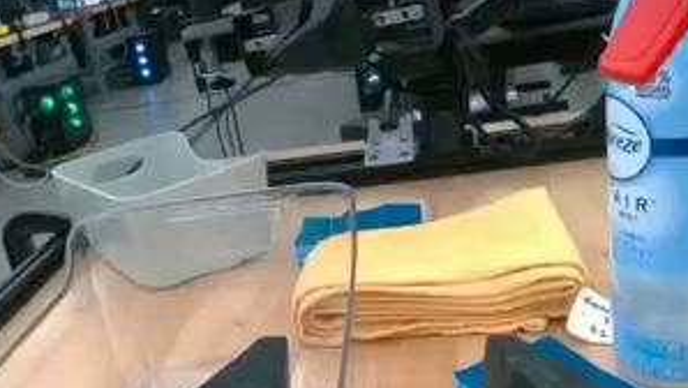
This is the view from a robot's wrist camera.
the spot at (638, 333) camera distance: 14.8 inches.
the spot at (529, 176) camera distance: 28.0 inches.
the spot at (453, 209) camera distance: 26.2 inches.
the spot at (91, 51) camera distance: 203.9 inches.
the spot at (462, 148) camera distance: 29.7 inches.
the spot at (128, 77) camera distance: 205.7 inches.
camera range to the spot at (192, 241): 23.5 inches.
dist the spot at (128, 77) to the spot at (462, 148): 189.9 inches.
